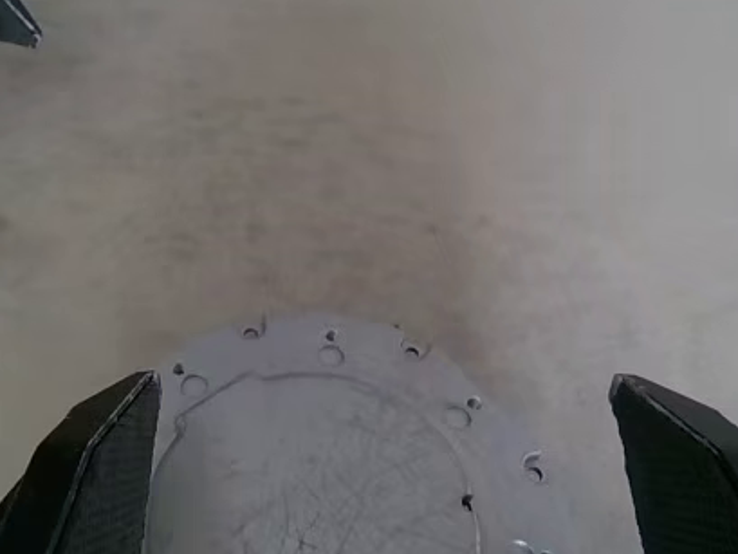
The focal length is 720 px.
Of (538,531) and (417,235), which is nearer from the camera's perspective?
(538,531)

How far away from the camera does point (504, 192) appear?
0.222m

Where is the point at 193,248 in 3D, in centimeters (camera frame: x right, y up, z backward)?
(-4.7, 0.8, -19.1)

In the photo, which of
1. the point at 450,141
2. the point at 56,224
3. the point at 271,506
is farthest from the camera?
the point at 450,141

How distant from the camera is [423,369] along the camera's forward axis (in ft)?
0.377

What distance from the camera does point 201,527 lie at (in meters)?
0.096

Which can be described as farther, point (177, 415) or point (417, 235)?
point (417, 235)

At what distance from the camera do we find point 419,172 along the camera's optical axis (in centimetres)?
22.3

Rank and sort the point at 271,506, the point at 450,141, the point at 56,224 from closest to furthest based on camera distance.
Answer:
1. the point at 271,506
2. the point at 56,224
3. the point at 450,141

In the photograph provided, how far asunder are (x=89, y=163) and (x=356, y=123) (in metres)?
0.086

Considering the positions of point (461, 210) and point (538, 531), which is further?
point (461, 210)

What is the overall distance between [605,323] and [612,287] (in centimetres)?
1.4

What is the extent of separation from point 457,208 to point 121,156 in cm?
10.1

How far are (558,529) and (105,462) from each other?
0.061 meters

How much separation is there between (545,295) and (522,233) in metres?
0.023

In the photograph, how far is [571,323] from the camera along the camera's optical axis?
189 millimetres

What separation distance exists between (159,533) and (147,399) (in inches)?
0.74

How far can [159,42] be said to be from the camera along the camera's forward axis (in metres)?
0.255

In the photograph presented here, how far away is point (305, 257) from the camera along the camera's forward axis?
0.194 metres

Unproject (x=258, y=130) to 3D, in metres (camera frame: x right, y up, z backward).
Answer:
(-0.035, 0.047, -0.228)

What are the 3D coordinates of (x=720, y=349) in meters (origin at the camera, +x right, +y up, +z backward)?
(0.089, -0.018, -0.189)

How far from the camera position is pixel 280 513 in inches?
3.87

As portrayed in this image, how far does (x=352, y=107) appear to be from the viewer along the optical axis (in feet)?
0.796
